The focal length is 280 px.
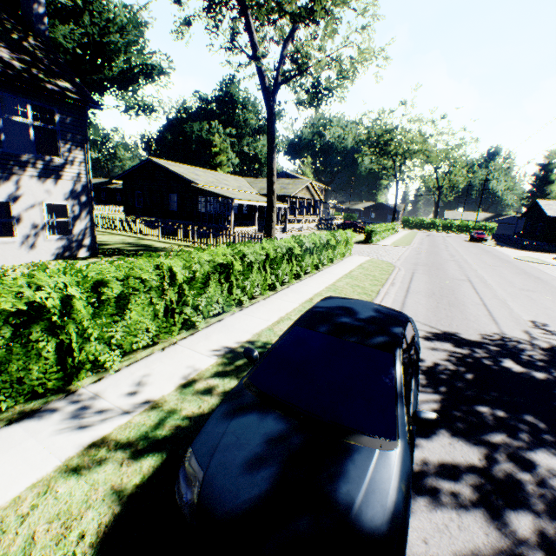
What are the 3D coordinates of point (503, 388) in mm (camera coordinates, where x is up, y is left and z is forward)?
(-2107, -4289, 5289)

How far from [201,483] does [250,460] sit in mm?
402

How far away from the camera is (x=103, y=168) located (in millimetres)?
78562

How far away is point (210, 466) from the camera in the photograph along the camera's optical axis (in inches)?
89.7

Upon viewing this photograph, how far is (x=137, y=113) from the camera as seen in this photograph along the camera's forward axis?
148 ft

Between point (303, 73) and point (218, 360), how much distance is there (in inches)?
681

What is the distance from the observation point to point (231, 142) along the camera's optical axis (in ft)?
201

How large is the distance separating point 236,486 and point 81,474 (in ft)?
6.74

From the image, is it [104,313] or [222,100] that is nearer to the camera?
[104,313]

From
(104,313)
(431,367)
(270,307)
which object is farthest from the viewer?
(270,307)

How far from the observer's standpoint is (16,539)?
239 cm

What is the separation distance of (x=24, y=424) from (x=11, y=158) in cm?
1191

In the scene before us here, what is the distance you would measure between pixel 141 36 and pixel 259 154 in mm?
27830

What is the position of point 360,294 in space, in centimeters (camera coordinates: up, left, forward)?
(-60, -308, 1045)

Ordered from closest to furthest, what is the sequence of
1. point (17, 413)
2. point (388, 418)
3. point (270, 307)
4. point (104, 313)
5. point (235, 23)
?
1. point (388, 418)
2. point (17, 413)
3. point (104, 313)
4. point (270, 307)
5. point (235, 23)

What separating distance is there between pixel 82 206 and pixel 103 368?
11.6 m

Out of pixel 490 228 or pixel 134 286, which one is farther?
pixel 490 228

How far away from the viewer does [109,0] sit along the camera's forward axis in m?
35.1

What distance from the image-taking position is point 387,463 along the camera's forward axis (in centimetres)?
229

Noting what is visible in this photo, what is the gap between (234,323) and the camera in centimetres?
705

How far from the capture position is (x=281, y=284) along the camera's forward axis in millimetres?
11336

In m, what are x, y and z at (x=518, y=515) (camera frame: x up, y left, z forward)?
(-2.56, -2.59, 3.00)

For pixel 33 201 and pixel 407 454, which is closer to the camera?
pixel 407 454
